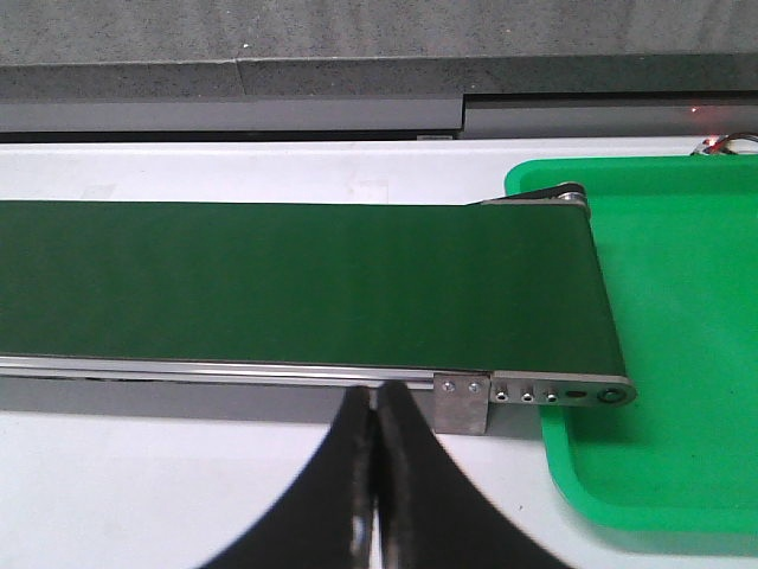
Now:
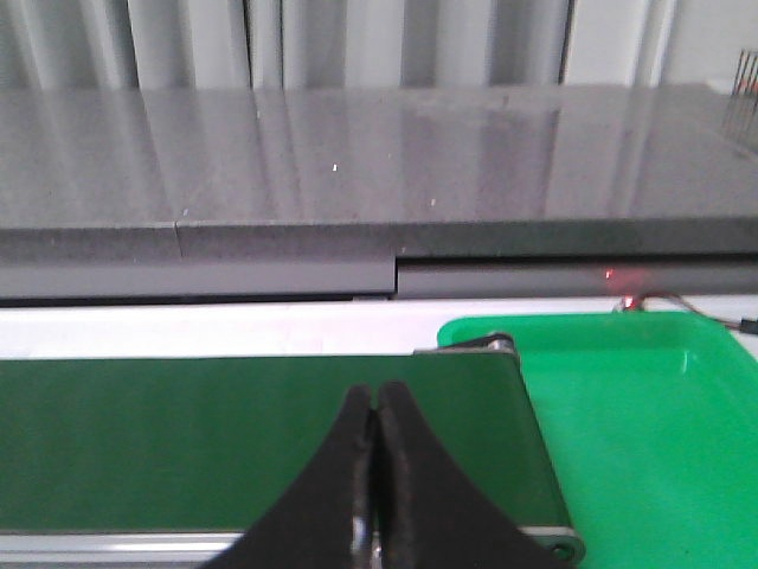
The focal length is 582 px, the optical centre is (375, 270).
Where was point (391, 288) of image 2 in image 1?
[457, 125]
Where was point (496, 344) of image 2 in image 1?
[567, 196]
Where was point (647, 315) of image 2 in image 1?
[731, 159]
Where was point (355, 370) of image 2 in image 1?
[423, 218]
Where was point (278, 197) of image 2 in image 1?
[340, 25]
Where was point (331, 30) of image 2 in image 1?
out of view
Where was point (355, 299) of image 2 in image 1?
[420, 138]
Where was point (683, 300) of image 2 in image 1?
out of view
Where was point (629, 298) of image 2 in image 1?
[714, 138]
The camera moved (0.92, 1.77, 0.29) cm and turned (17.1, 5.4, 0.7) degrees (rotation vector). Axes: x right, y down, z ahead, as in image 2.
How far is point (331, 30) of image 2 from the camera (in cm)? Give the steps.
Same point in image 1: out of view, so can't triangulate
Depth by eye ≈ 111.1 cm
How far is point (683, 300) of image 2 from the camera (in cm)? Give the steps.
Same point in image 1: out of view, so can't triangulate
Depth by eye ≈ 61.2 cm
